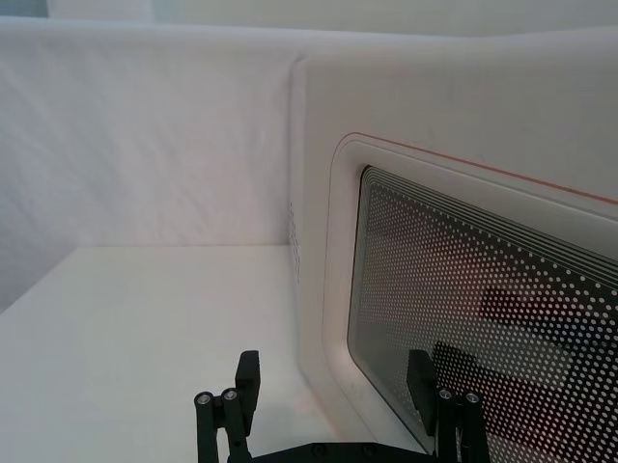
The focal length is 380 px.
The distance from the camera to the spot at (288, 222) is 58cm.
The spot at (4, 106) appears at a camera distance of 47cm.
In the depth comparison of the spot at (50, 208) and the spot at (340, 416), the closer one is the spot at (340, 416).
